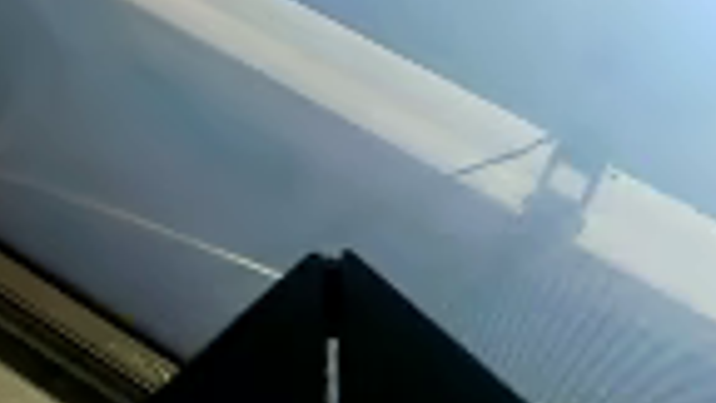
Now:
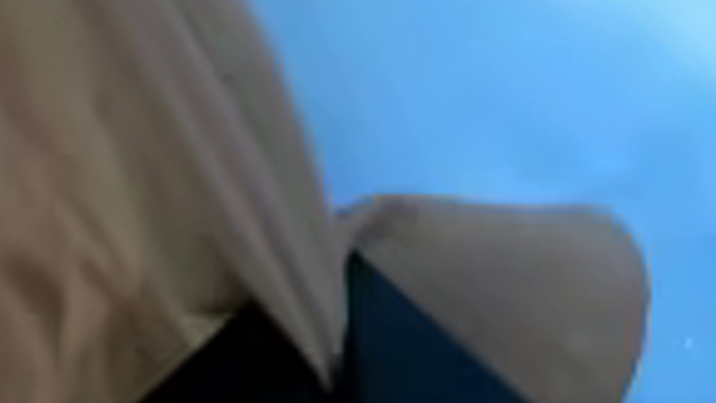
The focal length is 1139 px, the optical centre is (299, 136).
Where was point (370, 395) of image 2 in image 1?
on the gripper
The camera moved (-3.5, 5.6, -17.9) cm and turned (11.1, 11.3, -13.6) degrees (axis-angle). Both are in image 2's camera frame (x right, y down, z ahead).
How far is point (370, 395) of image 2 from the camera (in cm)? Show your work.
Match in image 1: it moves with the camera, so can't triangulate
Depth ≈ 12.1 cm
